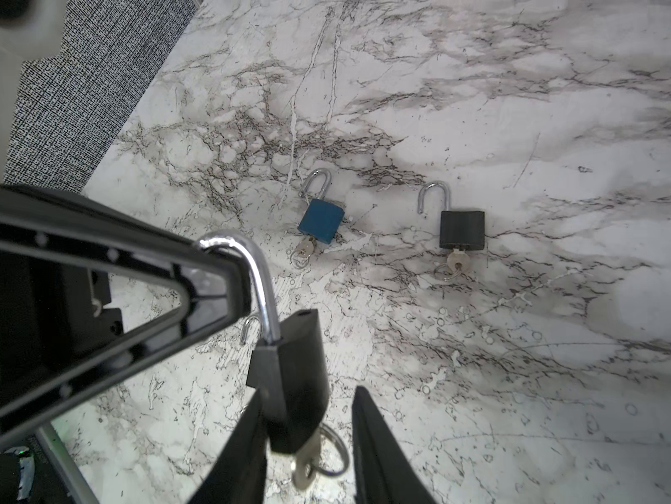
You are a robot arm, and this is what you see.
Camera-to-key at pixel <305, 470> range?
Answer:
Maybe 0.084 meters.
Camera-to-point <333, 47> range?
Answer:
Maybe 0.368 meters.
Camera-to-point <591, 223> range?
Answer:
Maybe 0.218 meters.
